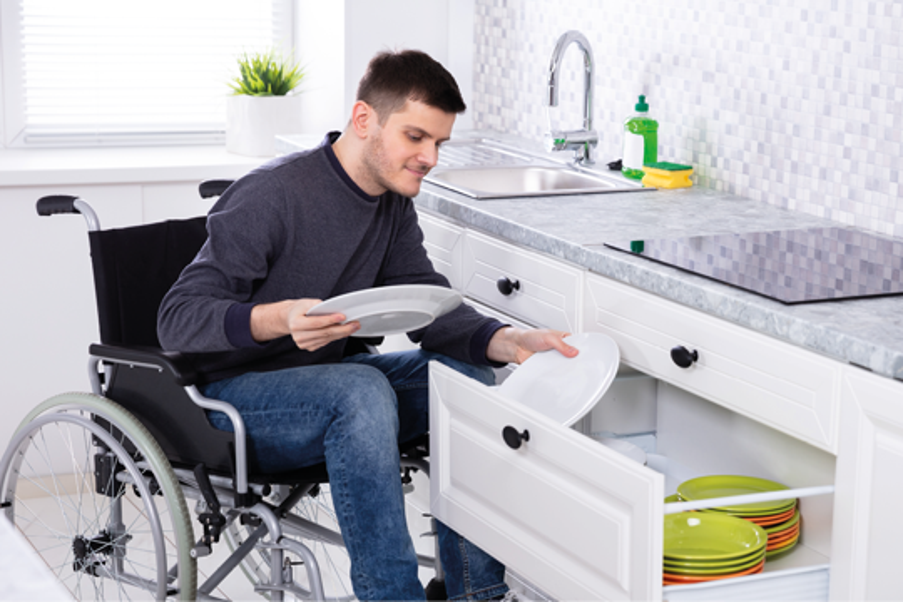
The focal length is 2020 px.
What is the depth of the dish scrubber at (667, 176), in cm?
435.1
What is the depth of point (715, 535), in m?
3.526
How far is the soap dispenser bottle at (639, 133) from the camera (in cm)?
445.6
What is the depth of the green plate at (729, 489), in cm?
368.8
